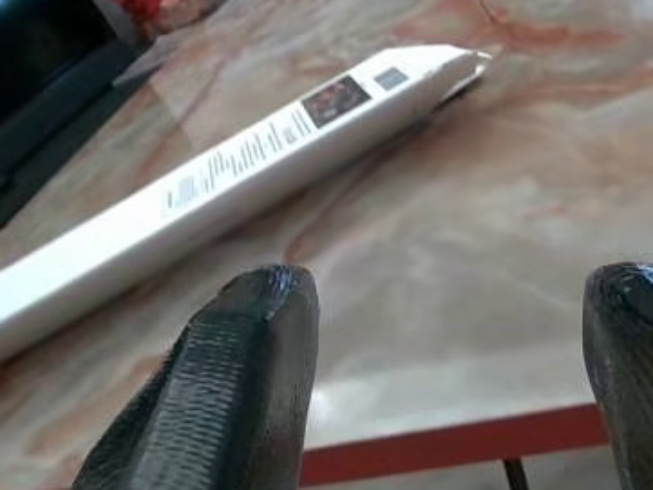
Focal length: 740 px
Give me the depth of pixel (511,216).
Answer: Approx. 26.2 centimeters
